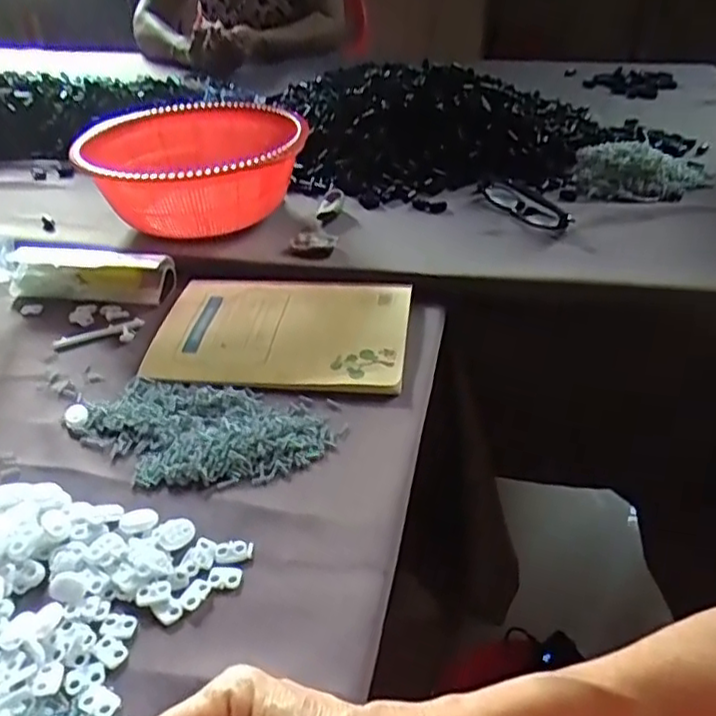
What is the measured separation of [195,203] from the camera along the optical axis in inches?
25.61

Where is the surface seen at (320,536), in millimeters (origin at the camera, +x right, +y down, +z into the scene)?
(-23, 107, 411)

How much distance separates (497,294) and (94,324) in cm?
36.3

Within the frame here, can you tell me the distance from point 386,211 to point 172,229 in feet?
0.76

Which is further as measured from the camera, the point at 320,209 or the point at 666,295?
the point at 320,209

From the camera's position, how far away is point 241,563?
1.291 ft

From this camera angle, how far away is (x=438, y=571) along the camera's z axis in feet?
2.86

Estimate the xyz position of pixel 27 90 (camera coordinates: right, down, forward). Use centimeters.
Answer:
(-48.6, -39.3, 100.7)

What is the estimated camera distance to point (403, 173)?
0.81 metres

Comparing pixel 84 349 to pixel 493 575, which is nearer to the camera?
pixel 84 349

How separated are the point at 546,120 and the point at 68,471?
2.502 feet

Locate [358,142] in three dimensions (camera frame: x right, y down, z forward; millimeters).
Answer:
(1, -265, 844)

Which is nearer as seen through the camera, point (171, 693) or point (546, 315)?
point (171, 693)

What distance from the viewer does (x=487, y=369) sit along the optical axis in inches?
25.73

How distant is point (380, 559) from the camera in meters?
0.40

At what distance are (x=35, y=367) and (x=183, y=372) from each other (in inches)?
5.27

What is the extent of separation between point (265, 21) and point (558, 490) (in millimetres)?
1270

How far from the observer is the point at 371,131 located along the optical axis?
0.83m

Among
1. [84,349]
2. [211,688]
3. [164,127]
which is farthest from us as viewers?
[164,127]

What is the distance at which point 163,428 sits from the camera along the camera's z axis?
19.14 inches

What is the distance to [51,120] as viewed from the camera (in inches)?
38.16

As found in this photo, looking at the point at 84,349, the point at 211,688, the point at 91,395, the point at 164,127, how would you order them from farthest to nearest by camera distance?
the point at 164,127
the point at 84,349
the point at 91,395
the point at 211,688

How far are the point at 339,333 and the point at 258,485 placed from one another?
17.2 centimetres
